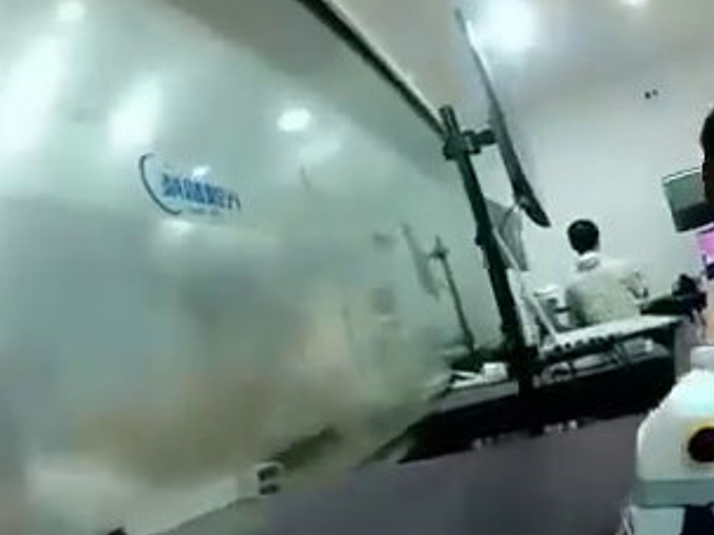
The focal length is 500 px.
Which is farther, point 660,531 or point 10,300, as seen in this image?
point 10,300

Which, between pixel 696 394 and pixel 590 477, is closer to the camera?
pixel 696 394

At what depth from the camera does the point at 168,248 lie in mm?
754

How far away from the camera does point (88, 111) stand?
0.664 meters

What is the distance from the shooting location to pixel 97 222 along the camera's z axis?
2.090 ft

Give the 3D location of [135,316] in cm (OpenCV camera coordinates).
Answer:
(-31.5, 6.1, 65.9)

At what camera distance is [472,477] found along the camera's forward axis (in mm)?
628

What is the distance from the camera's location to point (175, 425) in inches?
26.16

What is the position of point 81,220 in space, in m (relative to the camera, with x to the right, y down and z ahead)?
(-0.375, -0.080, 0.611)

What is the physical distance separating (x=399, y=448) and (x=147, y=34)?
44.50 inches

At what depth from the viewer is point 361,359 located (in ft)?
4.114

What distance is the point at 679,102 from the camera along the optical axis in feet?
9.842

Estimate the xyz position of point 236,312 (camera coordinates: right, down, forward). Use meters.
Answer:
(-0.213, 0.076, 0.868)

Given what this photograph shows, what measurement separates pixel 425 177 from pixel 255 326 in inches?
65.28

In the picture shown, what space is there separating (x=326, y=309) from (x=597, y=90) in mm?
3174

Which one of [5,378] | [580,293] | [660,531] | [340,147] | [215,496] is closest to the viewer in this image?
[660,531]

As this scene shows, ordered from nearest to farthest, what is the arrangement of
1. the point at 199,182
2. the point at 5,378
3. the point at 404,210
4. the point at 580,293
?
the point at 5,378 → the point at 199,182 → the point at 404,210 → the point at 580,293

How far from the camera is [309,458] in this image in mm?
939

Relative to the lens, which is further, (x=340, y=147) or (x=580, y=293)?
(x=580, y=293)

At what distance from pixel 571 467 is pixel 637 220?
10.406ft

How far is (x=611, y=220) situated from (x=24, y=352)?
11.635 feet

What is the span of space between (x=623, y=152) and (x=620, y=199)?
0.360 meters

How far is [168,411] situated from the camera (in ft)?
2.166
